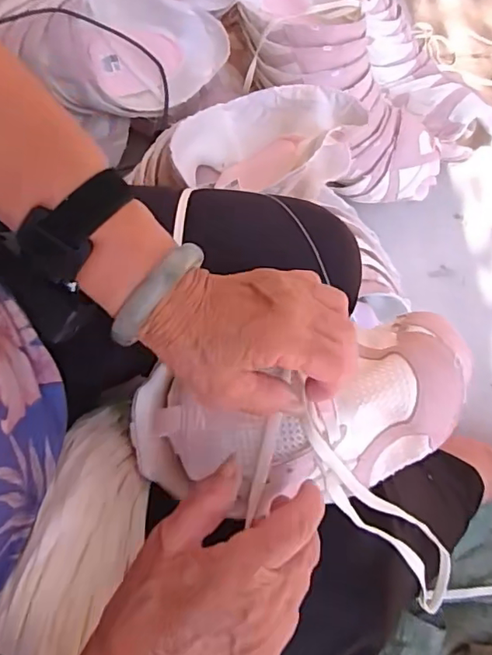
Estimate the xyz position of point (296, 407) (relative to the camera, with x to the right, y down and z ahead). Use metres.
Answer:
(0.030, 0.041, 0.327)

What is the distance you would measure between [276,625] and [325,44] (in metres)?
0.571

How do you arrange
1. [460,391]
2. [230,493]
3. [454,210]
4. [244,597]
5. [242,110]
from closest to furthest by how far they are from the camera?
1. [244,597]
2. [230,493]
3. [460,391]
4. [242,110]
5. [454,210]

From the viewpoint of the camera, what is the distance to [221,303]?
28.7 cm

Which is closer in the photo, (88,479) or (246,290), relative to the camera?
(246,290)

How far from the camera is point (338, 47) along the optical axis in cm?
59.7

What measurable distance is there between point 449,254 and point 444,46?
1.310ft

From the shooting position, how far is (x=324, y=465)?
1.179 ft

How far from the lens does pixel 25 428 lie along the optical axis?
35.3 cm

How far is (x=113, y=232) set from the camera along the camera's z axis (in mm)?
278

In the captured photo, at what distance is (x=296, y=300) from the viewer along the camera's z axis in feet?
0.959

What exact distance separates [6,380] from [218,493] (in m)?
0.137

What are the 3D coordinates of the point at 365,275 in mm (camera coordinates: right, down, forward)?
(144, -68, 635)

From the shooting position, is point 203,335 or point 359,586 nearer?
point 203,335

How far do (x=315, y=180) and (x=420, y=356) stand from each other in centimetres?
25.0

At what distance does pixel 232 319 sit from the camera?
28.2cm

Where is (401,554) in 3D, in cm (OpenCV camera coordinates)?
(10.8, 14.7, 40.4)

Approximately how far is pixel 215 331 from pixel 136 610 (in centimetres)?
12.7

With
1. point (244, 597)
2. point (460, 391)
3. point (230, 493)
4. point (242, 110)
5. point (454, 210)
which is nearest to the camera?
point (244, 597)

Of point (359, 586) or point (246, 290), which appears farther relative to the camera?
point (359, 586)

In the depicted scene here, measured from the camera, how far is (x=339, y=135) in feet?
1.615

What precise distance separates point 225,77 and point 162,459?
0.515 metres

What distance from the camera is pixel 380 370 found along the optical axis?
35.5cm
